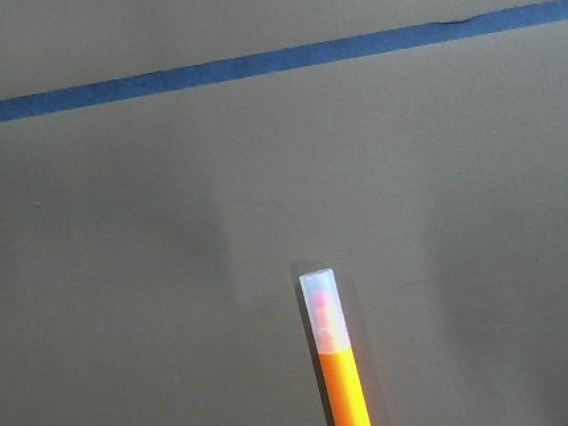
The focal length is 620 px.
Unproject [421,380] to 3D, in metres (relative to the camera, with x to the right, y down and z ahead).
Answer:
(0.064, 0.077, 0.287)

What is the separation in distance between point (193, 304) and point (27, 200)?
9.1cm

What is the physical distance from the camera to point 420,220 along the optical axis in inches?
11.29

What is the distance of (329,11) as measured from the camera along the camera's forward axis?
0.940 feet

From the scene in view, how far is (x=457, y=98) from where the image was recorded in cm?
28.7

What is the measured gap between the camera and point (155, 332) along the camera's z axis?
0.940 feet

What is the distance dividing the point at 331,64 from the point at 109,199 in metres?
0.12

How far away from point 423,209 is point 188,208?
10.9 cm

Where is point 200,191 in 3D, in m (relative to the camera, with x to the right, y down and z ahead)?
(-0.039, -0.010, 0.287)

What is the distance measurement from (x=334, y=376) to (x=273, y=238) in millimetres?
68

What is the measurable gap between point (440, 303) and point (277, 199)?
9.0 cm

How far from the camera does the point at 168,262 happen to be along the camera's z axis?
28.7 cm

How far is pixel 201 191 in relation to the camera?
28.7cm

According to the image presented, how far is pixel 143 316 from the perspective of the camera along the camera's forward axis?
0.940 ft

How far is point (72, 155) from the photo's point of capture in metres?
0.29

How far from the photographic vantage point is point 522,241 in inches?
11.29

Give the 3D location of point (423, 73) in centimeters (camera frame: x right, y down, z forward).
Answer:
(6.5, -6.6, 28.7)

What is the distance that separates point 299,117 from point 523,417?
0.571 feet
